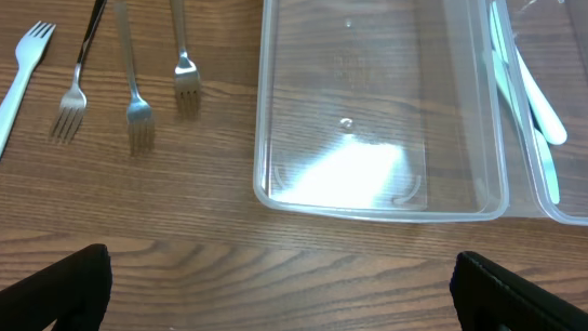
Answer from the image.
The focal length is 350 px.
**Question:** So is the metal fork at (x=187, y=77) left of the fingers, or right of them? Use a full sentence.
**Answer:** In the photo, the metal fork at (x=187, y=77) is found to the left of the gripper.

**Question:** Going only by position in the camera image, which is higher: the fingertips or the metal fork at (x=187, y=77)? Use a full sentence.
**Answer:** The metal fork at (x=187, y=77) is higher in the camera image.

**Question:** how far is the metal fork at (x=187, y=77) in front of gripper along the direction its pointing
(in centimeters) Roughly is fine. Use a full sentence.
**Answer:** In the gripper's forward direction, the gap from the tips to the metal fork at (x=187, y=77) measures 28 centimeters.

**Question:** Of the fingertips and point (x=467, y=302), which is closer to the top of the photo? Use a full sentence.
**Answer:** The fingertips are closer to the top edge than point (x=467, y=302).

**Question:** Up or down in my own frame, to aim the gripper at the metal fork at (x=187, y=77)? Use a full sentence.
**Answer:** In the gripper's frame, pointing straight at the metal fork at (x=187, y=77) requires the gripper to move down.

